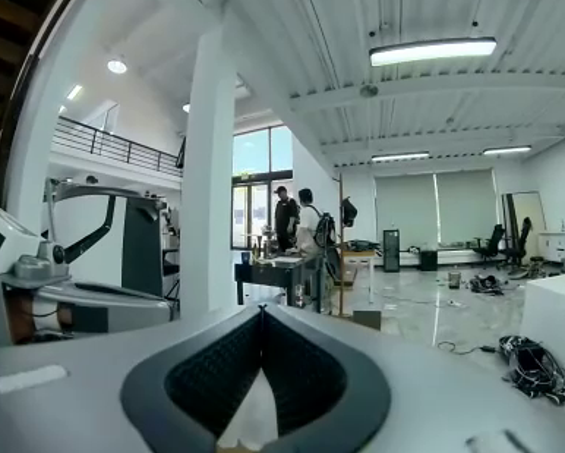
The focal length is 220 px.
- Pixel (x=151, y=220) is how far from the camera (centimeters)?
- 125.6 centimeters.
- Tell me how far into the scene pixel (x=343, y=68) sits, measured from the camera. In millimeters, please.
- 2040 millimeters.
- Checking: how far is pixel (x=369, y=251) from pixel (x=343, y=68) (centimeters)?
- 245.5 centimeters.
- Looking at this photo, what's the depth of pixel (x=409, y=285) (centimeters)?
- 370.5 centimeters.
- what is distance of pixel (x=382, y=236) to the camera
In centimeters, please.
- 480.6 centimeters.
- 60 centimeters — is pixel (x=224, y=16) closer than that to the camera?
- No.
